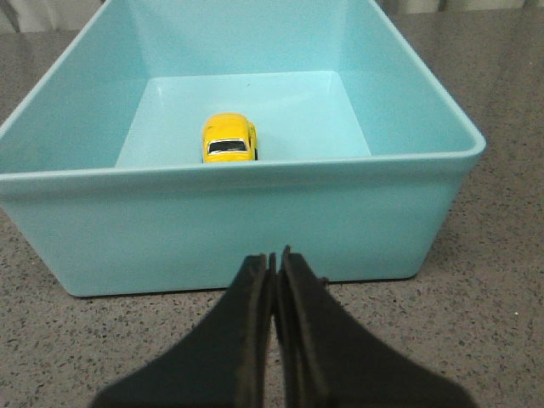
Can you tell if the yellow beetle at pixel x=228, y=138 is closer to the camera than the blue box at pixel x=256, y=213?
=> No.
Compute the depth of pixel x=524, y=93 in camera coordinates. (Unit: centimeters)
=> 44.2cm.
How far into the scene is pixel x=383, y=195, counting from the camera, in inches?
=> 8.0in.
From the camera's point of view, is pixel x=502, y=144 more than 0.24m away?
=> Yes.
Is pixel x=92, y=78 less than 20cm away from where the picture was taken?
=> No.
